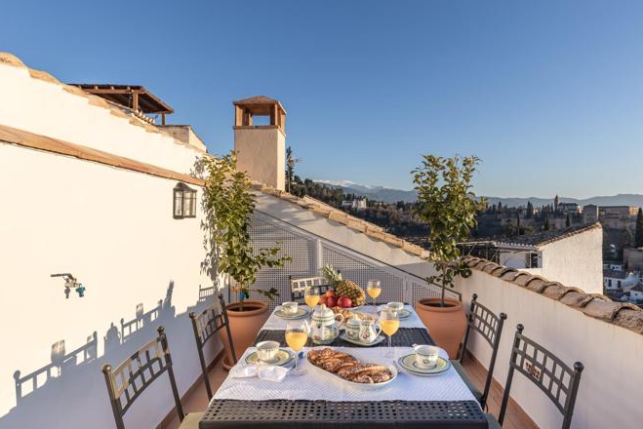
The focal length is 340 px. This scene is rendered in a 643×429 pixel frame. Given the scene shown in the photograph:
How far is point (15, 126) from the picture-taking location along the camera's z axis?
1861 millimetres

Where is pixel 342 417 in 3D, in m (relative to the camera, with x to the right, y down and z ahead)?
(0.10, 0.91, 1.52)

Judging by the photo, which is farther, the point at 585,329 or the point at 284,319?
the point at 284,319

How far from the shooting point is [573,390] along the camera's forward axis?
1640mm

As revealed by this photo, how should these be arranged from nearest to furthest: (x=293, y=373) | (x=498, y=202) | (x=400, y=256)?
(x=293, y=373)
(x=400, y=256)
(x=498, y=202)

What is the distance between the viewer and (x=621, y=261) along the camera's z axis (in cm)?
1943

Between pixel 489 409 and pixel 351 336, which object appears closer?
pixel 351 336

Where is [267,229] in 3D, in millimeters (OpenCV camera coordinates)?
(-808, 229, 5180)

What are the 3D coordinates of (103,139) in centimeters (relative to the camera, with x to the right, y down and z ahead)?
(-168, -58, 269)

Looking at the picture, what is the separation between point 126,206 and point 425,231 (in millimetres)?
3594

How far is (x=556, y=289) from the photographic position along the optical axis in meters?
2.87

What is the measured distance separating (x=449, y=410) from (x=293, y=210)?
12.7ft

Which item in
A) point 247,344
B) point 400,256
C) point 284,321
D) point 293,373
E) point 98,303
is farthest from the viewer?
point 400,256

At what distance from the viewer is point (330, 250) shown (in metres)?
5.09

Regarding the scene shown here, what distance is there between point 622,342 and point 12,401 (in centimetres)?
342

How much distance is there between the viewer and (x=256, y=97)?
700 cm

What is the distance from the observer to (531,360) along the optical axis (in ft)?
6.80

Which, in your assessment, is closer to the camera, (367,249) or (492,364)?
(492,364)

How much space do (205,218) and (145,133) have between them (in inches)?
57.5

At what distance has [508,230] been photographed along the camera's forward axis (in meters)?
22.6

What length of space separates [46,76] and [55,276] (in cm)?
118

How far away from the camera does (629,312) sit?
209 cm

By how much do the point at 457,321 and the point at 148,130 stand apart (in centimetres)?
404
